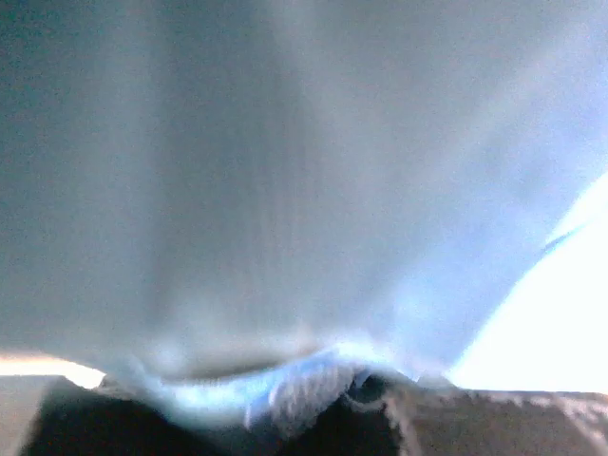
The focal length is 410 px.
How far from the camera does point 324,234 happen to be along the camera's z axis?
0.142 meters

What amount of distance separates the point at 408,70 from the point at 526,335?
0.121 meters

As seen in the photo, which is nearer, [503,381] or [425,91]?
[425,91]

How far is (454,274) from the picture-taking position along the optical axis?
0.525 feet

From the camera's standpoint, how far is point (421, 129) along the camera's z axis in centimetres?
13.5

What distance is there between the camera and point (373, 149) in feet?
0.441

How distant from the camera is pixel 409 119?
0.436 feet

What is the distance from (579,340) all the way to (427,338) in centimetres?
6.5

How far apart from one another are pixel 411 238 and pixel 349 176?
35 mm

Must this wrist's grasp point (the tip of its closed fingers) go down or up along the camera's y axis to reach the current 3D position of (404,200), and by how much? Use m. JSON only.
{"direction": "up", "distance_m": 0.034}

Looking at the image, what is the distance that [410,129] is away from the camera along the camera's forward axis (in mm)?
134

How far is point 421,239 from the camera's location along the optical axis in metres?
0.151

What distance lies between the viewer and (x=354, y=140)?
132 mm

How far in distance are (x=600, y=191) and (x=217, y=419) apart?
0.510 feet

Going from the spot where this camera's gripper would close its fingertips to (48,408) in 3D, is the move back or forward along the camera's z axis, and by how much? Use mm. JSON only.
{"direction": "back", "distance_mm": 116}

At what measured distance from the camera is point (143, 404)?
3.2 centimetres

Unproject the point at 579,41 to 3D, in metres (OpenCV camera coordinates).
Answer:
(0.084, -0.057, 0.126)

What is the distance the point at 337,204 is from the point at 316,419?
0.361ft

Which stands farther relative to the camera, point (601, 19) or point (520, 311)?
point (520, 311)

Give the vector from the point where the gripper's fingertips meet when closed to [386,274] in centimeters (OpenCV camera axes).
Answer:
(4.1, -0.8, 0.5)

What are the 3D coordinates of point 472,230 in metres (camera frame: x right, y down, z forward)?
(0.063, 0.001, 0.155)

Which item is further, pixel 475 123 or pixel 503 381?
pixel 503 381

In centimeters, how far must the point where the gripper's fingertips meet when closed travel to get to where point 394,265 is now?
4.6

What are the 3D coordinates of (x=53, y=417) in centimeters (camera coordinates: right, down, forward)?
(-1.9, 1.5, 3.1)

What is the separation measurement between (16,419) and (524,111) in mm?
152
